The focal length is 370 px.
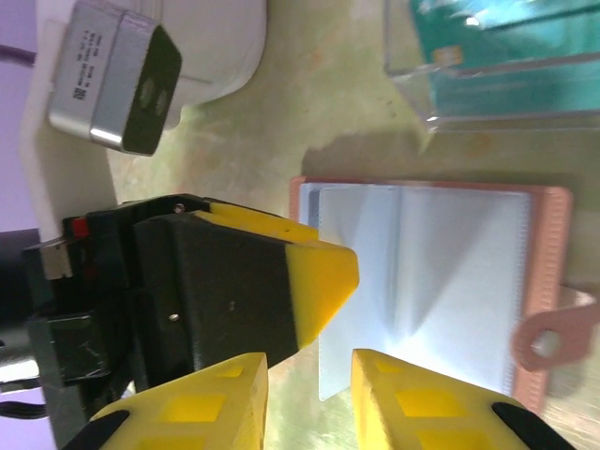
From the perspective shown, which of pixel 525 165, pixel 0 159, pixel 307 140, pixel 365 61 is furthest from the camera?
pixel 0 159

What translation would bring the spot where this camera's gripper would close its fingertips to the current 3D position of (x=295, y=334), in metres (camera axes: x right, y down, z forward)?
(-0.004, -0.002, 0.023)

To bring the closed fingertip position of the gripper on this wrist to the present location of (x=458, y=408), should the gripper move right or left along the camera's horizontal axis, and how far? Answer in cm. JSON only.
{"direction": "right", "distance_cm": 2.6}

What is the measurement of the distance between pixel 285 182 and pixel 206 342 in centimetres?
16.6

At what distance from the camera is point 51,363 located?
0.097 m

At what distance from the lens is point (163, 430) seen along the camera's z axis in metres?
0.058

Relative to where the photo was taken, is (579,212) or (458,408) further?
(579,212)

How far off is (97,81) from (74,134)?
1.9 centimetres

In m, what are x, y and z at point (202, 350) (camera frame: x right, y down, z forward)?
(-0.031, 0.039, 0.112)

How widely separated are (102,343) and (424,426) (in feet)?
0.274

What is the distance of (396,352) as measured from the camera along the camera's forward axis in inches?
7.70

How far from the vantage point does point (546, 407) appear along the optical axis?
0.158 metres

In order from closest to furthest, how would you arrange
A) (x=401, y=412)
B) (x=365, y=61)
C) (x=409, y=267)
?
(x=401, y=412), (x=409, y=267), (x=365, y=61)

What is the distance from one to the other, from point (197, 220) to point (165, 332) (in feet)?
0.121

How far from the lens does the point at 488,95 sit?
153mm

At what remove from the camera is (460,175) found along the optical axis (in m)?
0.178

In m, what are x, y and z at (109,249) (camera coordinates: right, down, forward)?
(-0.059, 0.007, 0.110)

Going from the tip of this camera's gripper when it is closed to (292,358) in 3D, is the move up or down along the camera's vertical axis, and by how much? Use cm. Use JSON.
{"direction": "down", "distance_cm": 6.3}

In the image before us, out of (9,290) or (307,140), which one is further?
(307,140)

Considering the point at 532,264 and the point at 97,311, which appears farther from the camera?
the point at 532,264

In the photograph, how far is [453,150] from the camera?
179 mm

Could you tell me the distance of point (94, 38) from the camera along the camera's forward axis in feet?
0.371

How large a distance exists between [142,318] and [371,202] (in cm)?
13.0

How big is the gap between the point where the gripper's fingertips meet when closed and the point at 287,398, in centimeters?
21.1

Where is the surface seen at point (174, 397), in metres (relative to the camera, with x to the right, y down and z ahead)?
(-0.025, 0.033, 0.070)

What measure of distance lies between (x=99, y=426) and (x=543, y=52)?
0.168 m

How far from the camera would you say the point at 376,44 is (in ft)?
0.672
